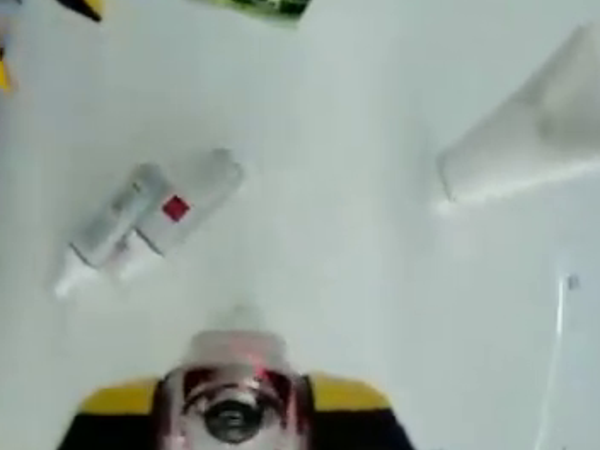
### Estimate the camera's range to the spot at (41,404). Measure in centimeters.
About 21.9 cm.

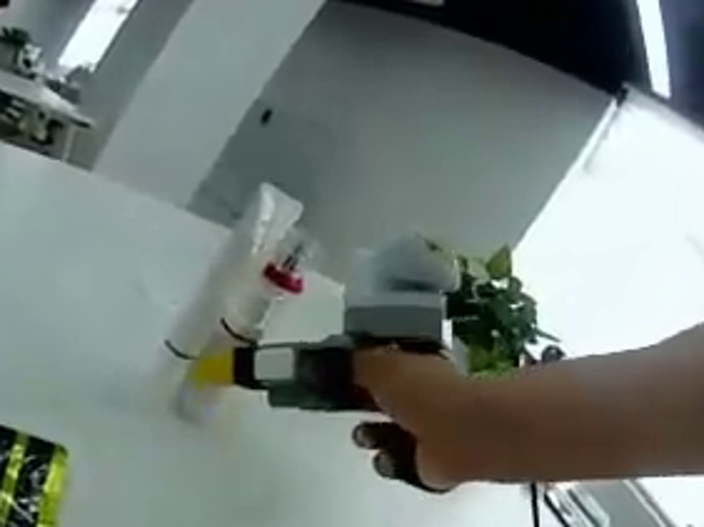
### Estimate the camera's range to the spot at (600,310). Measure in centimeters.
About 248.4 cm.

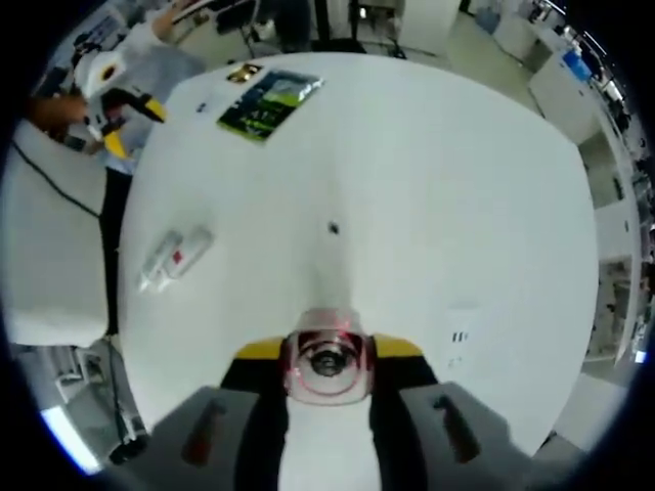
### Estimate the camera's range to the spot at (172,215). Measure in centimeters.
About 26.4 cm.

